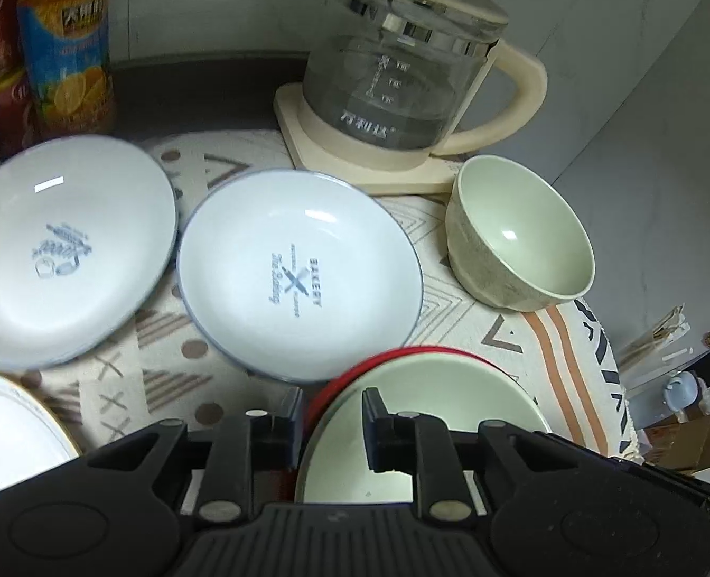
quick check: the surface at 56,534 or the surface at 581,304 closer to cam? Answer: The surface at 56,534
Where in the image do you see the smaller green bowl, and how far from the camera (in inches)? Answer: 525,247, 15 inches
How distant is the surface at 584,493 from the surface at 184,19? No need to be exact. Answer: 18 inches
